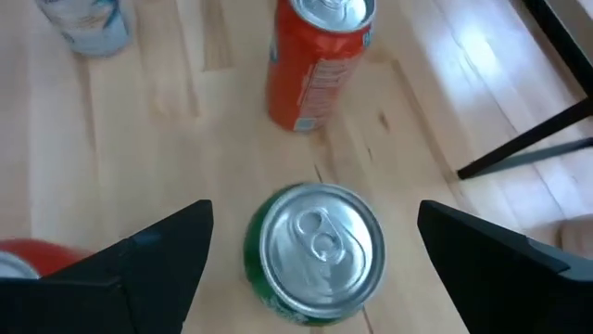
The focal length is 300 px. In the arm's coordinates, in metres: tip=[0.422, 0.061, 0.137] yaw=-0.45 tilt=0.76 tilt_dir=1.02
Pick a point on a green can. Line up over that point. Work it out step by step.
Green can: at (315, 249)
Where the gripper would land: (316, 226)
Offset right in the picture ~ 0.000 m
Offset up in the picture ~ -0.009 m
Picture right, in the arm's axes = (cos(yaw), sin(yaw)) = (cos(-0.45), sin(-0.45)) = (0.900, -0.435)
Picture up, in the arm's axes = (-sin(yaw), cos(yaw)) = (0.435, 0.900)
Move = offset right * picture right + offset up * picture up = 0.000 * (0.900, -0.435) + (-0.009) * (0.435, 0.900) = (-0.004, -0.008) m
Target = tip + move = (0.422, 0.061) + (-0.004, -0.008) = (0.418, 0.053) m
Length of the move = sqrt((-0.004)**2 + (-0.008)**2) = 0.009 m
Already lined up (within 0.02 m)? 0.009 < 0.02, so yes
